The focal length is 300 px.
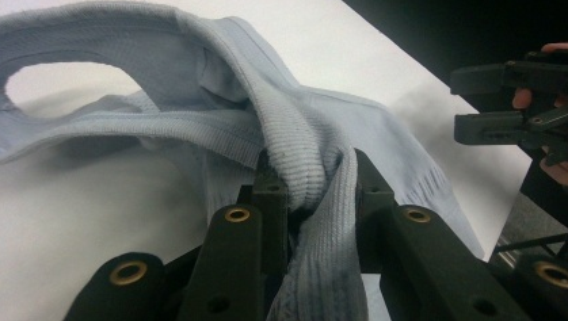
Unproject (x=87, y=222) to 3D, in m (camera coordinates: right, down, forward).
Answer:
(-0.115, 0.037, 0.171)

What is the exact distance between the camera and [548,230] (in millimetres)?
1284

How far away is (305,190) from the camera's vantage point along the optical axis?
0.09 metres

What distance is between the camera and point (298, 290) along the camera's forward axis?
7.7cm

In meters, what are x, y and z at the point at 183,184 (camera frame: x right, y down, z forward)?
(-0.069, 0.017, 0.202)

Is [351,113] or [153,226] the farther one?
[351,113]

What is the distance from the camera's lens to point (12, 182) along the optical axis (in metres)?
0.17

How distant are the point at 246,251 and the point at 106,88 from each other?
22.0cm

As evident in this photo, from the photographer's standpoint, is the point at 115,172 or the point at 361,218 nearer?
the point at 361,218

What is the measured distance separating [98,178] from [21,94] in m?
0.09

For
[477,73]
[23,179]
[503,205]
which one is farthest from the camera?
[503,205]

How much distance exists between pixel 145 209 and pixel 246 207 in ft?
0.44

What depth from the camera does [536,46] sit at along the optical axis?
40.0 cm

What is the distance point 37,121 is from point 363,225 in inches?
8.31

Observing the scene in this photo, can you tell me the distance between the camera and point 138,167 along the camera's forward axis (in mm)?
199

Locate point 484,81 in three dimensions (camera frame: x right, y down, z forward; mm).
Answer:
(185, -73, 270)

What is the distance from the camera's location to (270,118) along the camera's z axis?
10.0 centimetres

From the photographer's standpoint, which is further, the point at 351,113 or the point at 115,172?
the point at 351,113

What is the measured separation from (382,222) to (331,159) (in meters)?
0.03

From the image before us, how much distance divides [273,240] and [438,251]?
0.131ft

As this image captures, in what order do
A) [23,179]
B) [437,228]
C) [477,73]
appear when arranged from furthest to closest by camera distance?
1. [477,73]
2. [23,179]
3. [437,228]

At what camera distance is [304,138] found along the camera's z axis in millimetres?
100

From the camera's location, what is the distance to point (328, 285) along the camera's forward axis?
0.247ft
